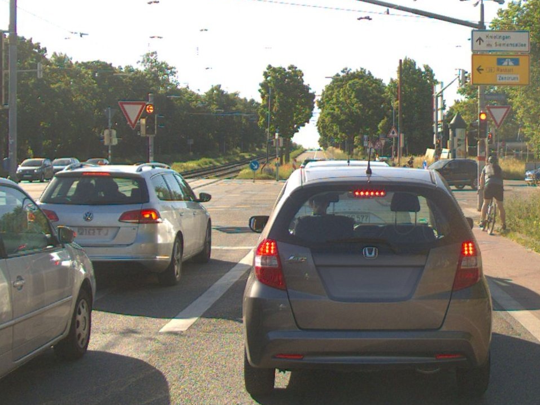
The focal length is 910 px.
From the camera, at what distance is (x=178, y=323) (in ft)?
29.3

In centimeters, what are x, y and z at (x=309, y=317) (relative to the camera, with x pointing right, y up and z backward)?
(25, -68, -574)

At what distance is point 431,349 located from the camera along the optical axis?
564 cm

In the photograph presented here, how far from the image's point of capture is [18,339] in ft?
19.6

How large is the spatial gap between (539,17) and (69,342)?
71106mm

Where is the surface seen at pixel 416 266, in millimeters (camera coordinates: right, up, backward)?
(920, -391, -5719)

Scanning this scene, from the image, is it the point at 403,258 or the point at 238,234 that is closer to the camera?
the point at 403,258

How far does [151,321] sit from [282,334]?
365 cm

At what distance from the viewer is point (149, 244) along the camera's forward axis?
1117cm

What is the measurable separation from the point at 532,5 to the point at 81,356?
7194cm

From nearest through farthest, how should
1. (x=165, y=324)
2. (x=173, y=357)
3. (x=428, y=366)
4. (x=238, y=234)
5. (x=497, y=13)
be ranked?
(x=428, y=366), (x=173, y=357), (x=165, y=324), (x=238, y=234), (x=497, y=13)

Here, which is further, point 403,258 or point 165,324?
point 165,324

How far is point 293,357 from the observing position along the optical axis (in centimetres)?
555

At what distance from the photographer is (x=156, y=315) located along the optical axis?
380 inches

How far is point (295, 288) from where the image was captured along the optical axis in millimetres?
5804

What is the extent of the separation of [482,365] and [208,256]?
9145 mm

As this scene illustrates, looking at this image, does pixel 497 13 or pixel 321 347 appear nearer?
pixel 321 347

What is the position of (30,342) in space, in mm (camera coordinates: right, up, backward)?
(-1560, -874, -6262)

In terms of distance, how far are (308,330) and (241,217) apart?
20886 millimetres

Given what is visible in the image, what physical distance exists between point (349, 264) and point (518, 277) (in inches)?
296

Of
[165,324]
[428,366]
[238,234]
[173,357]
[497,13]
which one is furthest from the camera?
[497,13]

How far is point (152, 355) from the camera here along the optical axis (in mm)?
7511

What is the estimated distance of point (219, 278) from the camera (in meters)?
12.6
